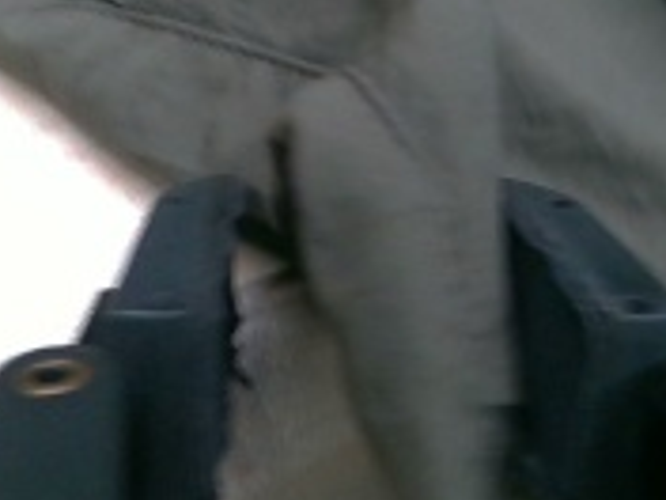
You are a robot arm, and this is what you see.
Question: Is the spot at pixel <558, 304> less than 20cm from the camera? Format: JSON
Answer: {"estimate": true}

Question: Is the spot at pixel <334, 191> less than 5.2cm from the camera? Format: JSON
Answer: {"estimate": false}

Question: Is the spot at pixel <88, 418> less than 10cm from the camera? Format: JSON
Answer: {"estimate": true}

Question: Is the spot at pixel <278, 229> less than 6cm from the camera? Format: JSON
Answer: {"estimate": false}

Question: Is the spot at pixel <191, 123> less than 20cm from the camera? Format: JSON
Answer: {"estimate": true}

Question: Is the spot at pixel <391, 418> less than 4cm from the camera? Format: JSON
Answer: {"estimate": false}

